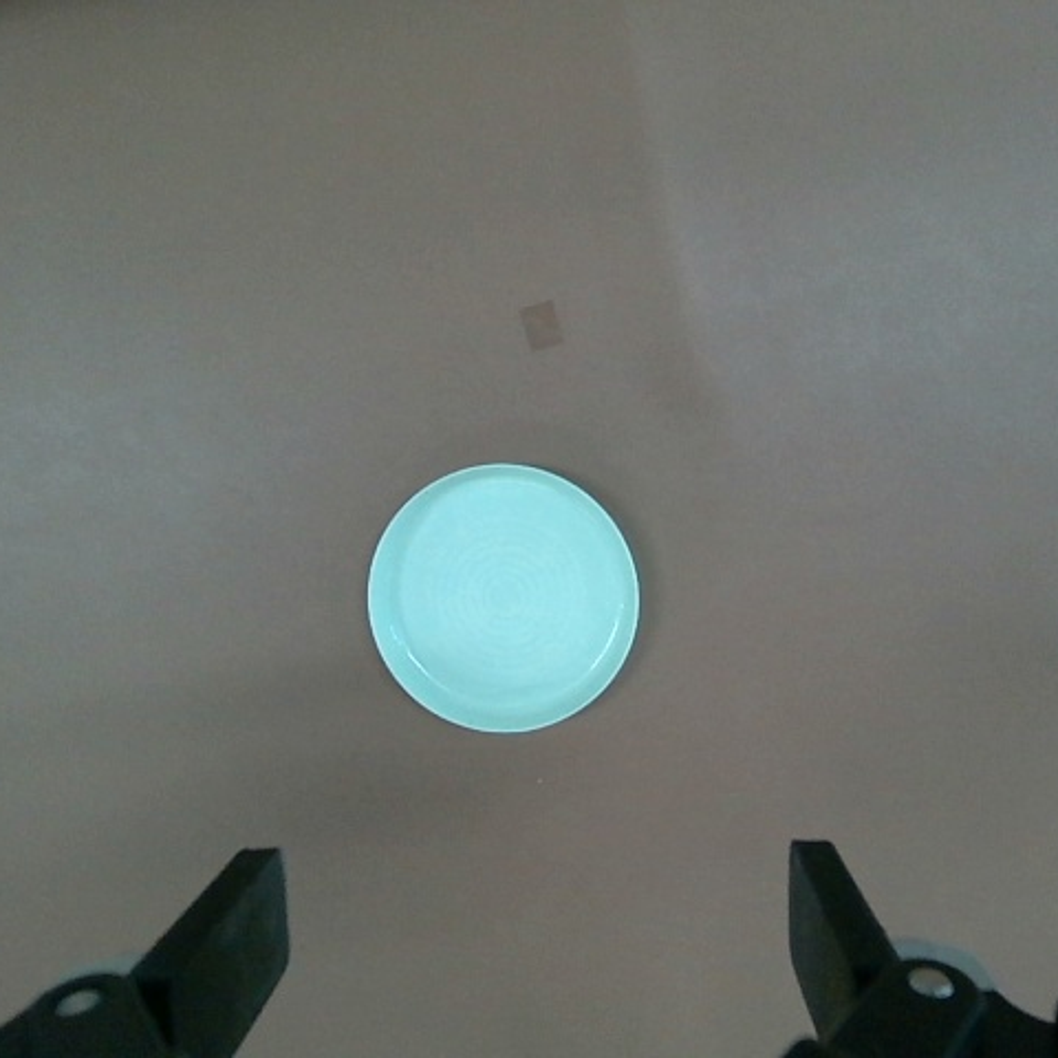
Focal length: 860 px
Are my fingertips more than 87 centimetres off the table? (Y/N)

N

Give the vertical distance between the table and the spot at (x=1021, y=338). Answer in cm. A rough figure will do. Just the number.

0

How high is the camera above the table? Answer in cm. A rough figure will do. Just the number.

59

